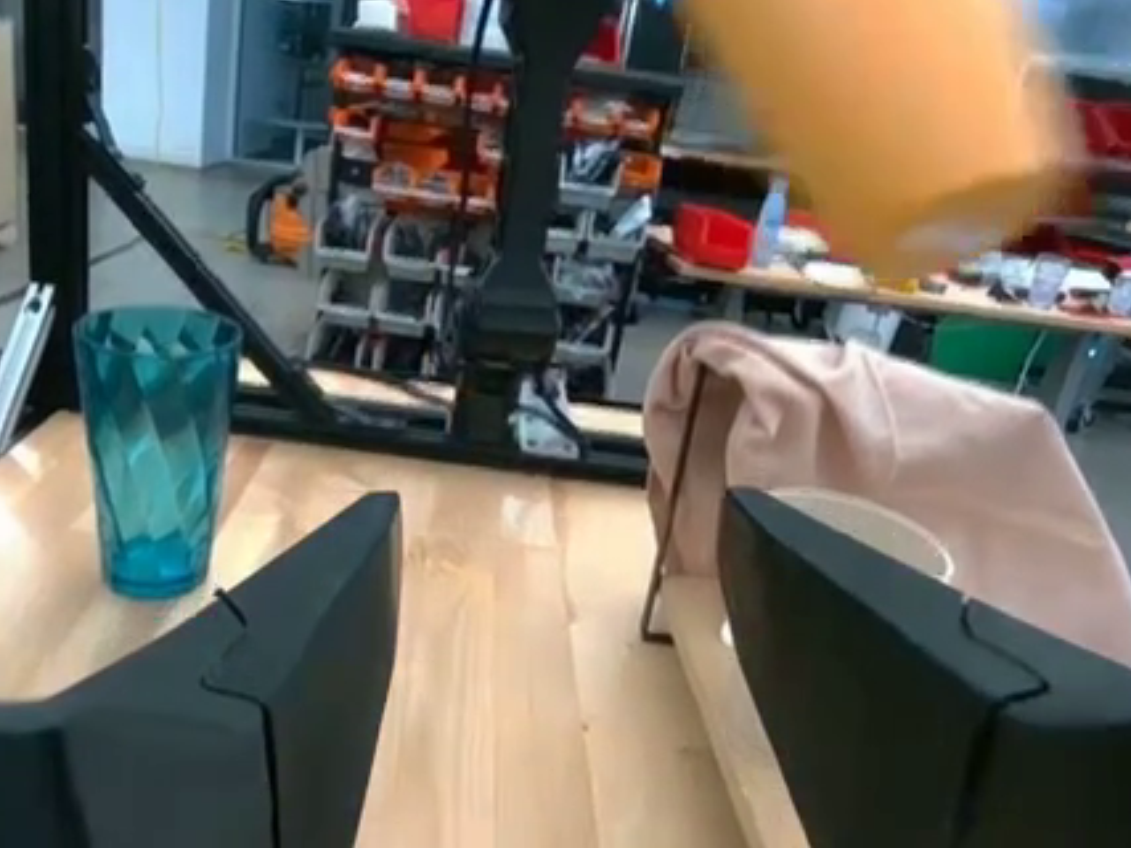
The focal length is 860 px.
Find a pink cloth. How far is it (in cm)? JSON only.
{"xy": [838, 417], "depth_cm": 43.6}
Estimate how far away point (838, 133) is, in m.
0.241
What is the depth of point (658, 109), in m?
2.158
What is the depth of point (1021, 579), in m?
0.488
